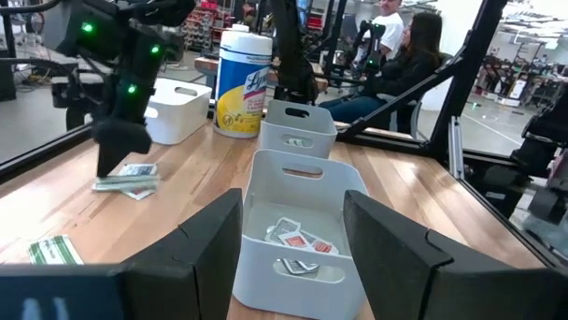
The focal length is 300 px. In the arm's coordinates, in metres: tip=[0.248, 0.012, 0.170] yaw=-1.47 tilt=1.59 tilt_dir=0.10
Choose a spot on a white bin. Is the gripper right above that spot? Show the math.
White bin: pixel (321, 295)
Spot straight below the gripper: below the picture
Gap right in the picture: about 0.060 m
Gap up in the picture: about 0.117 m
Picture right, in the arm's axes = (cos(yaw), sin(yaw)) = (cos(-1.47), sin(-1.47)) = (0.101, -0.995)
Picture up, in the arm's axes = (-sin(yaw), cos(yaw)) = (0.995, 0.101)
Move = gap right * picture right + gap up * picture up = 0.060 * (0.101, -0.995) + 0.117 * (0.995, 0.101) = (0.122, -0.048) m
New position = tip + move = (0.248, 0.012) + (0.122, -0.048) = (0.370, -0.036) m
Length of the move = sqrt(0.122^2 + (-0.048)^2) = 0.131 m
Lined up (within 0.02 m)? 0.131 >= 0.02, so no
